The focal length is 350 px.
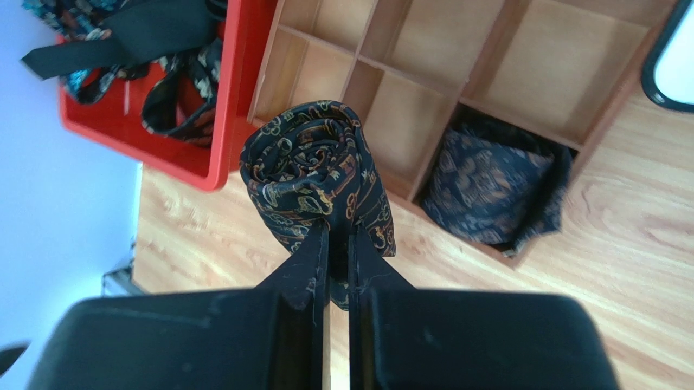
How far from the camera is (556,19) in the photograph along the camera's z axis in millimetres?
240

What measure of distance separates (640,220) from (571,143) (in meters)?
0.09

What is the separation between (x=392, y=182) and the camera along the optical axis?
311 millimetres

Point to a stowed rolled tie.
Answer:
(497, 191)

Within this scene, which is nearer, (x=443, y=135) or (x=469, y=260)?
(x=443, y=135)

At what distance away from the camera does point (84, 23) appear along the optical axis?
1.302 feet

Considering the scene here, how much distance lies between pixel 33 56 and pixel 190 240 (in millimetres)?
272

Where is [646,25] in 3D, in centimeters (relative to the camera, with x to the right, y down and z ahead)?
(19.0, -10.6, 21.8)

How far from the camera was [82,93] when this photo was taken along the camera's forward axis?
0.42m

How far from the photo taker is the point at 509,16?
0.25 metres

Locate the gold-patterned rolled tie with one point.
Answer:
(314,170)

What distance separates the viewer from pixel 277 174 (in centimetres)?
16.3

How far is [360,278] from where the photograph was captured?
0.292ft

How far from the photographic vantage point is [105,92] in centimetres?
43.9

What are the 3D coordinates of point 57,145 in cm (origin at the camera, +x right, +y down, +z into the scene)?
(-40.3, -6.8, 48.7)

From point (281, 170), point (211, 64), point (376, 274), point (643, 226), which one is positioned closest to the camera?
point (376, 274)

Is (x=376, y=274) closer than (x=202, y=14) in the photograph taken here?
Yes

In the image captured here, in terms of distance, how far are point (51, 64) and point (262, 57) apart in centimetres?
25.5

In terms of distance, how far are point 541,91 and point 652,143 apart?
7.6 cm
